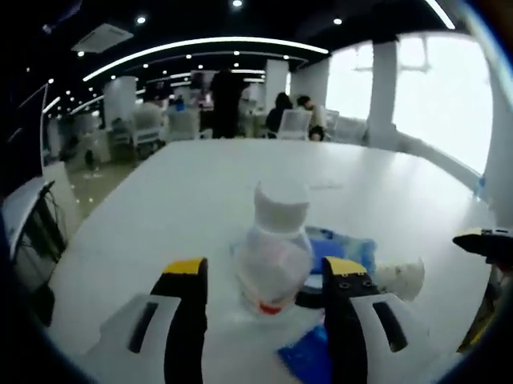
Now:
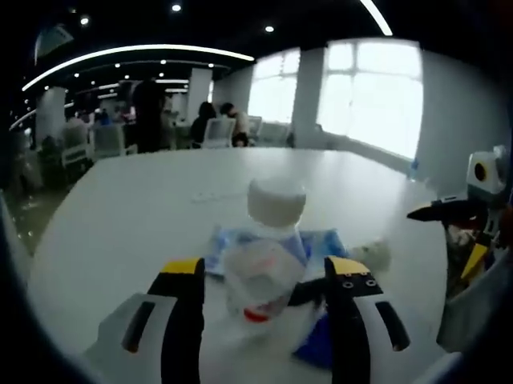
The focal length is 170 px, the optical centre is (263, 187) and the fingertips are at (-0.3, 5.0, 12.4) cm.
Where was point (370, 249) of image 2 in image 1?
[403, 271]
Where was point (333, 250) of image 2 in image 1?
[365, 262]
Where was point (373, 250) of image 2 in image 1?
[405, 273]
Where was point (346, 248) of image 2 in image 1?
[377, 264]
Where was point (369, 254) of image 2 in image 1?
[400, 277]
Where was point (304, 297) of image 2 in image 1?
[318, 304]
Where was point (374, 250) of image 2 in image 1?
[407, 274]
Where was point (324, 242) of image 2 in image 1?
[357, 253]
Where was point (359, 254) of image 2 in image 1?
[390, 275]
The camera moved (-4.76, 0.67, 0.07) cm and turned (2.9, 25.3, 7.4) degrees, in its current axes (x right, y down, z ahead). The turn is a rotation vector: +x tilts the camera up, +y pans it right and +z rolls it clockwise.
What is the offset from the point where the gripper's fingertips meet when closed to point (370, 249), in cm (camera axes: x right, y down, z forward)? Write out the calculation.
Same point in image 1: (403, 271)
Lens distortion: too large to triangulate
Depth ≈ 21.0 cm
Right of the camera ≈ 16.5 cm
Down from the camera ≈ 9.4 cm
From the fingertips = (right, down, depth) - fingertips = (16.5, 9.4, 21.0) - (-0.3, 5.0, 12.4) = (16.8, 4.4, 8.6) cm
Would the fingertips close on that exact spot? no
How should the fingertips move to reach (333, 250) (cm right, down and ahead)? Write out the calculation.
Same point in image 1: (365, 262)
Lens distortion: too large to triangulate
Depth ≈ 22.7 cm
Right of the camera ≈ 10.6 cm
Down from the camera ≈ 9.4 cm
From the fingertips = (right, down, depth) - fingertips = (10.6, 9.4, 22.7) - (-0.3, 5.0, 12.4) = (10.9, 4.4, 10.3) cm
Would the fingertips close on that exact spot? no
